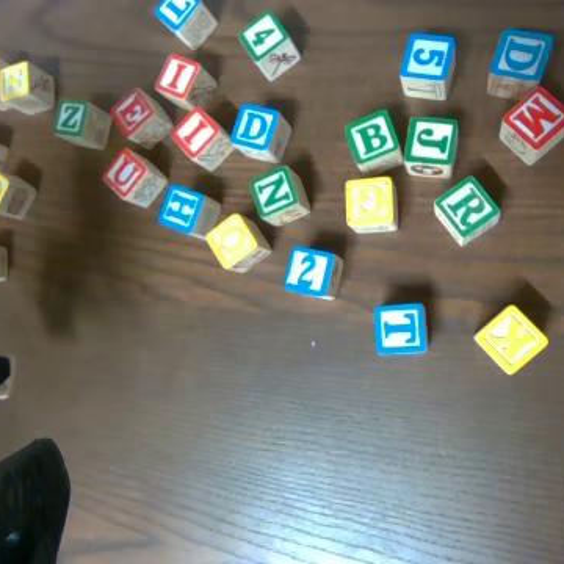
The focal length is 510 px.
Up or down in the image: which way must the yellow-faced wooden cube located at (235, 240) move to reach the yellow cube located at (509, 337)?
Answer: down
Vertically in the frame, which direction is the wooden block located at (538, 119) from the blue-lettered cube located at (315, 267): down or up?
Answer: up
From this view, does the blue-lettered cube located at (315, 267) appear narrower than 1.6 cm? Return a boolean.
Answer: False
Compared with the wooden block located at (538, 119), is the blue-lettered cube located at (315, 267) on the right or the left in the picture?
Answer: left
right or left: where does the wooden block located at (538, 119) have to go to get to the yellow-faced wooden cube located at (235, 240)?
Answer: left
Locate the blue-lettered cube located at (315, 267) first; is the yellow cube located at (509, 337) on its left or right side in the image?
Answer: right
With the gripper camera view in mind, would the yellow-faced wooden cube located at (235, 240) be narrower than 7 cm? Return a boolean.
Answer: True
